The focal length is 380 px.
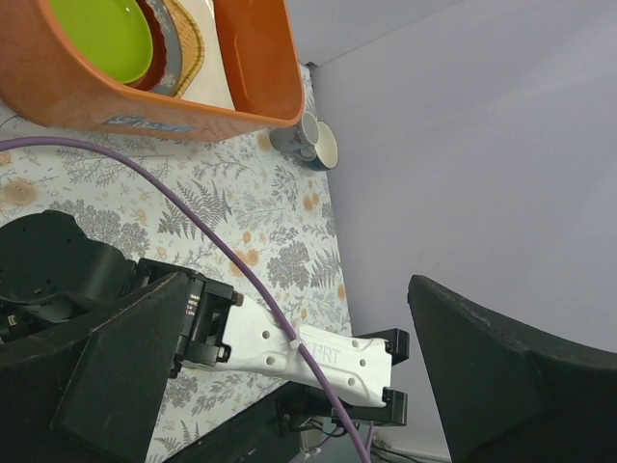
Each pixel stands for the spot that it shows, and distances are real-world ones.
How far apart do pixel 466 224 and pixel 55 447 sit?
2.863 ft

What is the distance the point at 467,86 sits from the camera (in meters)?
0.828

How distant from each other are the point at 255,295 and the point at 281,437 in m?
0.260

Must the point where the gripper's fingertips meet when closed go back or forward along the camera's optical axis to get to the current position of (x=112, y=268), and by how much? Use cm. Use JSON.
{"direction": "forward", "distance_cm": 9.0}

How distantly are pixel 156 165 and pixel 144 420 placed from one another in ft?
1.608

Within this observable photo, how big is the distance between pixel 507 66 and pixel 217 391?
0.840 meters

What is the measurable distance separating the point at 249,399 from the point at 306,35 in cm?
78.3

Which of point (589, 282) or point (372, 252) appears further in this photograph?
point (372, 252)

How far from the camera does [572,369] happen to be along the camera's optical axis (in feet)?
0.197

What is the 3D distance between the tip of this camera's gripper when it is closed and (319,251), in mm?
737

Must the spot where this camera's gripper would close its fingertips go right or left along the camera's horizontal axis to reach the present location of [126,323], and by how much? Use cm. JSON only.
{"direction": "left", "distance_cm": 4.4}

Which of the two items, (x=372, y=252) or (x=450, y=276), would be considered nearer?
(x=450, y=276)

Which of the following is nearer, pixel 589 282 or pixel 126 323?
pixel 126 323

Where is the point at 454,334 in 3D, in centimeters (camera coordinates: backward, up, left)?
(-10.6, -2.8, -4.3)

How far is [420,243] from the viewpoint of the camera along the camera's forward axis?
89.5 centimetres

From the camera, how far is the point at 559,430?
6.4 centimetres

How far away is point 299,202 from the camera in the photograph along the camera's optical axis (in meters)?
0.844

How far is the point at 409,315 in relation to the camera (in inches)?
36.15

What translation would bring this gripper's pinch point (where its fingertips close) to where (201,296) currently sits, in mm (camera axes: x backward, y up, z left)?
(-149, -30, 77)

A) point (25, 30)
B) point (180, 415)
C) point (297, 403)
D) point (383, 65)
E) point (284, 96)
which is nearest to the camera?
point (25, 30)

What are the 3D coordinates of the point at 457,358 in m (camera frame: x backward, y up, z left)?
(-0.104, -0.034, -0.043)

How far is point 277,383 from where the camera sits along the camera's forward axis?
27.13 inches

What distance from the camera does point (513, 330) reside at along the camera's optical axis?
0.290 feet

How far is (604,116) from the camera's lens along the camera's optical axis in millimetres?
694

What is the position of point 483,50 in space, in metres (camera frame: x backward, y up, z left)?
(-0.807, 0.398, -0.394)

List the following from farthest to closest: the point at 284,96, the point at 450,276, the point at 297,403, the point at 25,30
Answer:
the point at 450,276 → the point at 297,403 → the point at 284,96 → the point at 25,30

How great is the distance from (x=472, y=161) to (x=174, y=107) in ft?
2.210
